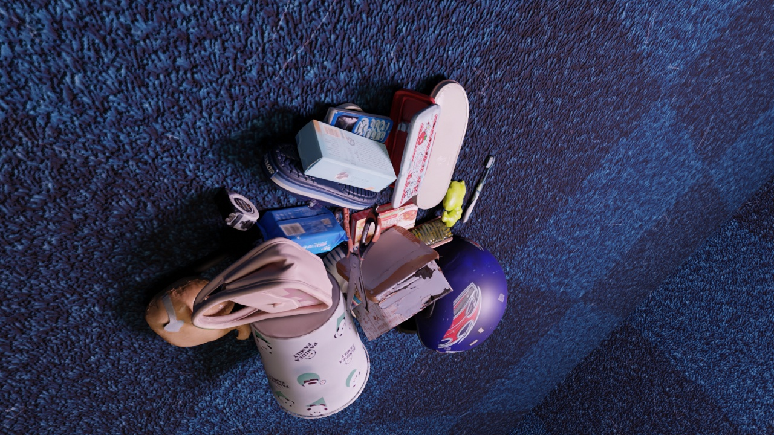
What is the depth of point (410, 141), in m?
0.94
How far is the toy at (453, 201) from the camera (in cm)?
123.4
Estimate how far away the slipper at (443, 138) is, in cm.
107.8
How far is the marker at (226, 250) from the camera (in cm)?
99.8
